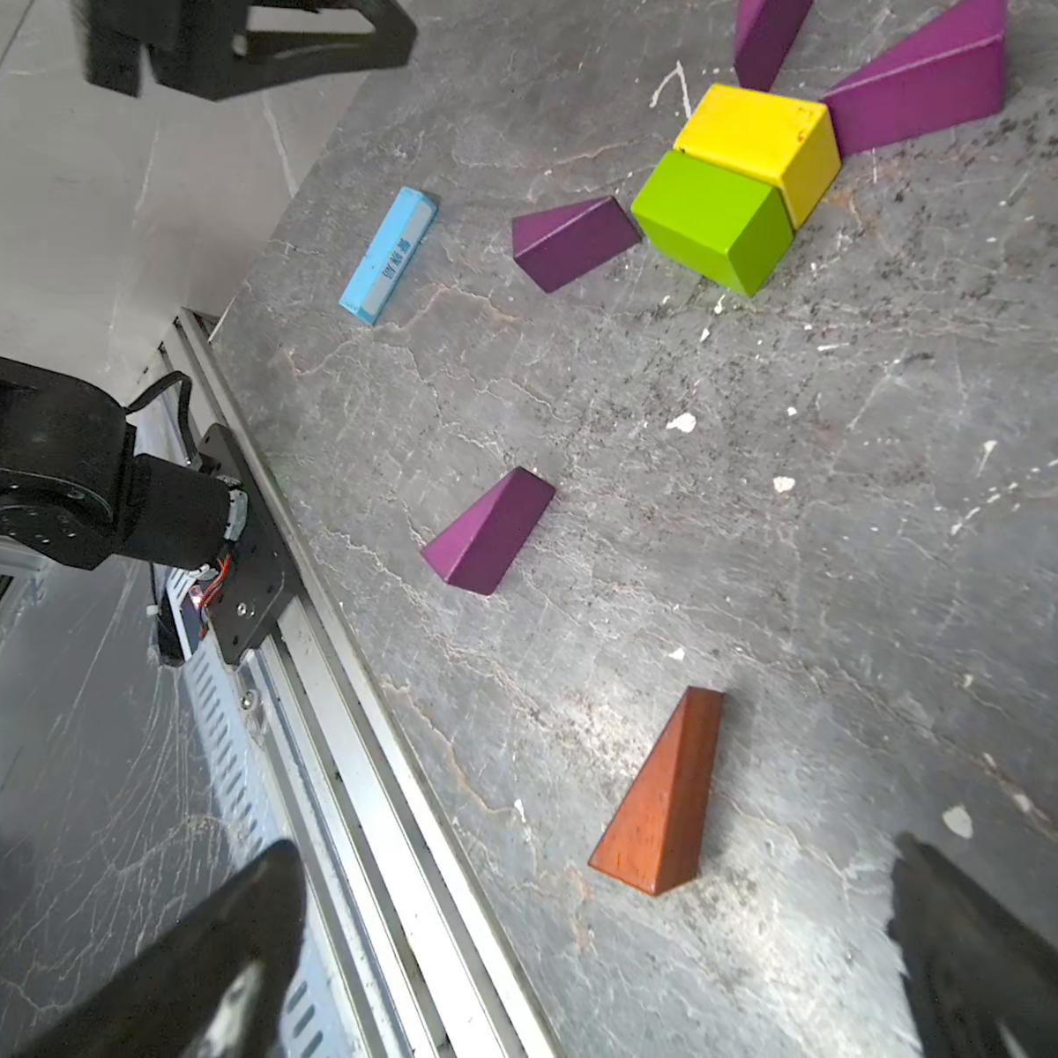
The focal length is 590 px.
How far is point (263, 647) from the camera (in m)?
0.367
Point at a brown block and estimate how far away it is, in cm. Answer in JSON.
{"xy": [649, 846], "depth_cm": 18.1}
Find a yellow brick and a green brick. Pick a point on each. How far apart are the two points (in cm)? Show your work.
Yellow brick: pixel (760, 134), depth ≈ 23.3 cm
Green brick: pixel (713, 218), depth ≈ 23.4 cm
Offset in the image plane ≈ 3.5 cm
Depth offset = 23.4 − 23.3 = 0.1 cm
Distance = √(offset in the image plane² + depth offset²) = √(3.5² + 0.1²) = 3.5 cm
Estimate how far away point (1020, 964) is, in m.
0.067
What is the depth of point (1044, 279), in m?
0.193
